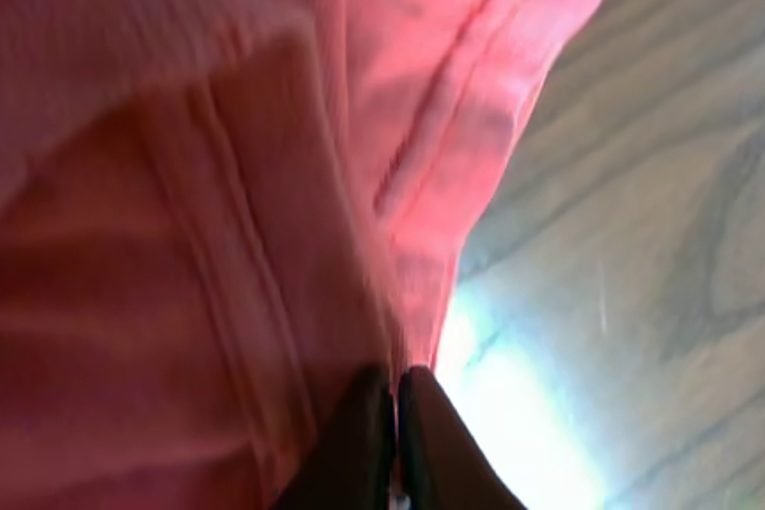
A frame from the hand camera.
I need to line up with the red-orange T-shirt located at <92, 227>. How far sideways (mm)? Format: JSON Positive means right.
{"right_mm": -48}
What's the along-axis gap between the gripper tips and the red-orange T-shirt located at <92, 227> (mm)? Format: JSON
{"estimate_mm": 9}
